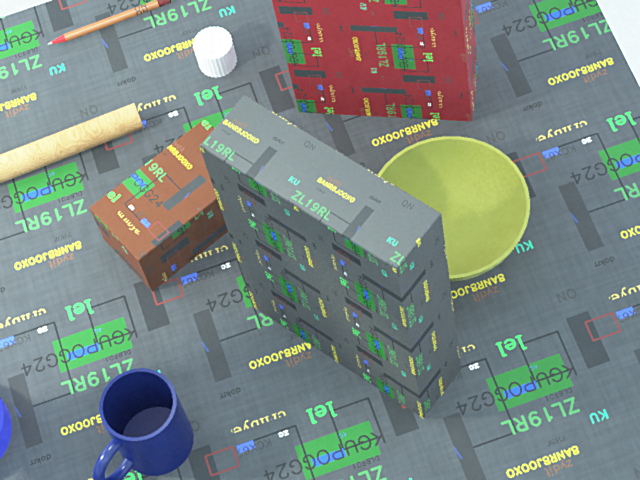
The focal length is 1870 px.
> Which is the more faraway one, the box at column 337, row 254 or the bowl at column 466, row 198?
the bowl
> What's the distance to the point at column 531, row 342 from the camera position?
162 cm
> distance from camera to the mug at column 140, row 416?
163 cm
> Please tell me the depth of the pen at column 111, row 20 as seen from the camera.
183 cm
> Is the point at column 75, row 199 less than 80 cm from the camera?
no
